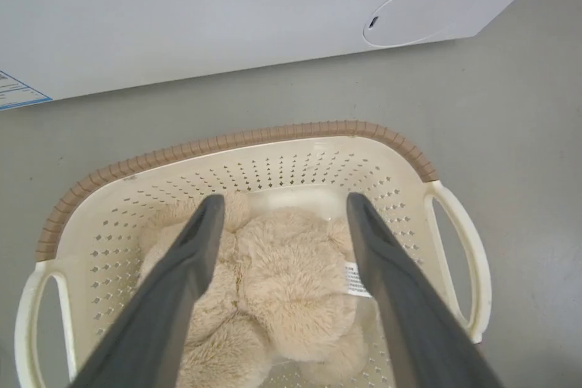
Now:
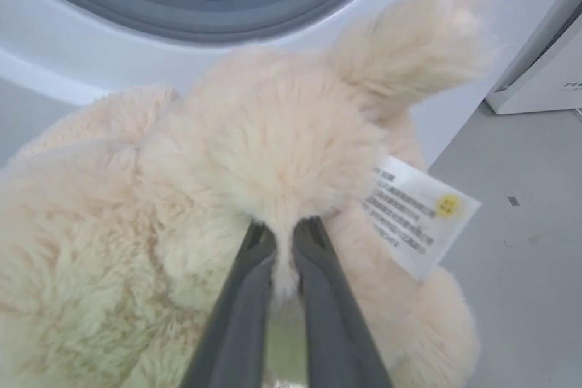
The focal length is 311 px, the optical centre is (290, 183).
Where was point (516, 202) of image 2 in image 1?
out of view
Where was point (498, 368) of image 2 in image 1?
[535, 254]
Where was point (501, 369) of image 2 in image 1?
[539, 255]
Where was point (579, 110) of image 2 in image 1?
out of view
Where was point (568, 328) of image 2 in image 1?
out of view
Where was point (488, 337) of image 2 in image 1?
[530, 222]
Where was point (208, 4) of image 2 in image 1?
out of view
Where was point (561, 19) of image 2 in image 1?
out of view
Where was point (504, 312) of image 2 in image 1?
[554, 195]
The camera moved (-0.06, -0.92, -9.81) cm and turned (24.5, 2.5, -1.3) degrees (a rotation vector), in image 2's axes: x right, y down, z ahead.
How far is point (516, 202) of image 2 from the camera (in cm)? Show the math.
In image 1: out of view, so can't triangulate
Estimated depth ≈ 58.2 cm
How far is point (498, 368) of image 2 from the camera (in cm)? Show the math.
In image 1: (535, 254)
Lens distortion: too large to triangulate
Estimated depth ≈ 42.0 cm
